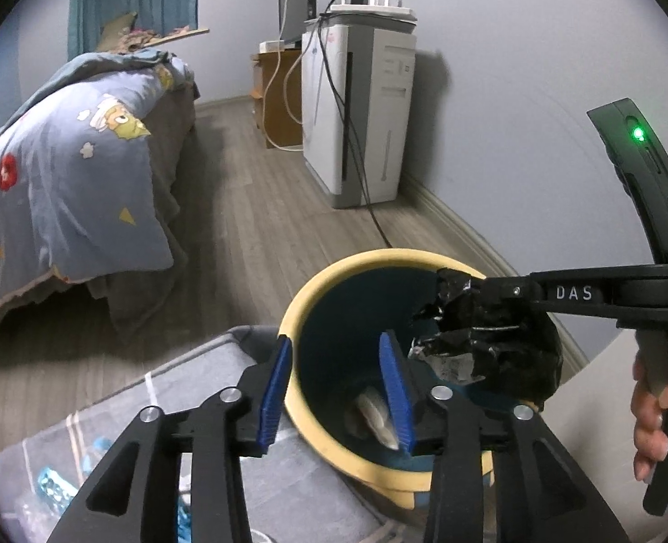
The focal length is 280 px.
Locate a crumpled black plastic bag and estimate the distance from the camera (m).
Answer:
(483, 344), 0.154 m

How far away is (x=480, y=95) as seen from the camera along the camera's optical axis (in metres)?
0.51

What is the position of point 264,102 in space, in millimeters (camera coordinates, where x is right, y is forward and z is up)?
(-329, 1113, 790)

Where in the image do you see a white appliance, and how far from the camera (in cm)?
[360,108], 66.4 cm

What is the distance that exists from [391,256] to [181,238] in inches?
27.47

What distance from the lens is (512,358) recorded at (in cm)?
14.0

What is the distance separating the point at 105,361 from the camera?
45.3 cm

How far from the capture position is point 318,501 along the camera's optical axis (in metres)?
0.16

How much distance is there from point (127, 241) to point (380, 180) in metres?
0.73

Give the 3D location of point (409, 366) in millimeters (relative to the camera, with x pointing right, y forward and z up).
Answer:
(27, 93, -34)

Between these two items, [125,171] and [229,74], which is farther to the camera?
[229,74]

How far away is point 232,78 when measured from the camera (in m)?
2.21

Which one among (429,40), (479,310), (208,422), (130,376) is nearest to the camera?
(208,422)

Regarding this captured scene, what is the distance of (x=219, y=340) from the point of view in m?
0.27

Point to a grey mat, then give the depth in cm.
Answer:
(192, 394), 22.3 cm

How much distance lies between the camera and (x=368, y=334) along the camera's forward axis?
1.265ft

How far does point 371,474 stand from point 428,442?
0.13 meters

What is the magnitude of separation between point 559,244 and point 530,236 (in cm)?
7.9

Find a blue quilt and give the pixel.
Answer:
(64, 176)

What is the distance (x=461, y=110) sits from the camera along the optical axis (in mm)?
593

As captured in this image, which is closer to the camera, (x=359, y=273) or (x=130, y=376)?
(x=359, y=273)
